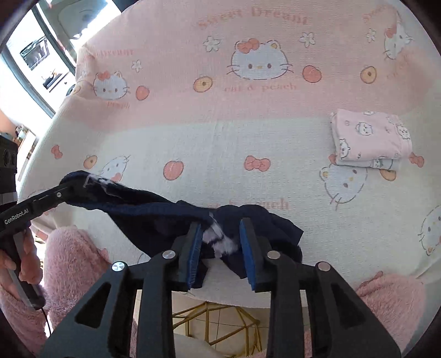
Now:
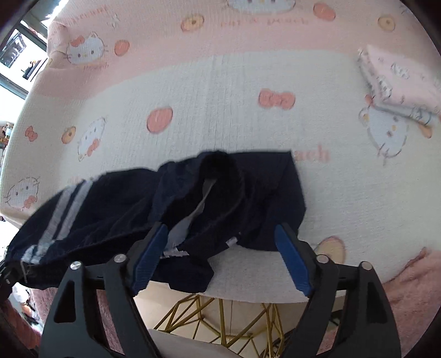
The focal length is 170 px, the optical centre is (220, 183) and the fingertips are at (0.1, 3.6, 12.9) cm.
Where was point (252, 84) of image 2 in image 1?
[241, 150]
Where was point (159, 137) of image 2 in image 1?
[172, 183]
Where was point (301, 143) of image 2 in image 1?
[269, 197]
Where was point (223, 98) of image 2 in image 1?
[220, 160]
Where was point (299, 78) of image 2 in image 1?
[277, 146]
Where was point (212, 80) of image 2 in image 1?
[214, 143]
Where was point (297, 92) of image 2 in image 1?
[274, 157]
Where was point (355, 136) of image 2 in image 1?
[313, 190]
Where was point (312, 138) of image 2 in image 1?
[278, 192]
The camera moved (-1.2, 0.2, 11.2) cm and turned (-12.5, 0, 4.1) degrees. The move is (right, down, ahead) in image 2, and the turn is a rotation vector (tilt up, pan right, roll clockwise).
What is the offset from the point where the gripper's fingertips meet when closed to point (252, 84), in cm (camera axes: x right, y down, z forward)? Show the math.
Match in image 1: (241, 150)
Lens distortion: too large to triangulate
Estimated depth ≈ 23.2 cm
Right of the camera ≈ 5.0 cm
Down from the camera ≈ -15.5 cm
Offset = (right, down, depth) − fingertips = (5.0, -15.5, 23.2) − (0.1, 3.6, 12.9) = (4.9, -19.1, 10.3) cm
Between the fingers? no
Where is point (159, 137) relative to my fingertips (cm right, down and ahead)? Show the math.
Match in image 1: (172, 183)
Lens distortion: too large to triangulate
Estimated depth ≈ 25.6 cm
Right of the camera ≈ -9.9 cm
Down from the camera ≈ -7.5 cm
Offset = (right, down, depth) − fingertips = (-9.9, -7.5, 25.6) − (0.1, 3.6, 12.9) = (-10.0, -11.1, 12.7) cm
Between the fingers? no
